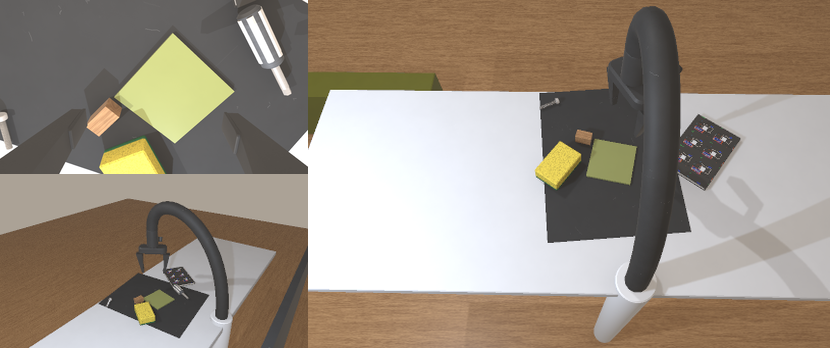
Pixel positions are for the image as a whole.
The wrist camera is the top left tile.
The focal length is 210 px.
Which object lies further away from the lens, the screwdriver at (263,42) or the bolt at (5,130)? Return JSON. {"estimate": "bolt"}
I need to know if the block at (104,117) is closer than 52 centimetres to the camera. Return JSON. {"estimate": true}
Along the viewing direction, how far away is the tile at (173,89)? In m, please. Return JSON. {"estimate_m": 0.27}
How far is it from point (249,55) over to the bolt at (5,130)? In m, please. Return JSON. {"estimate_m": 0.33}
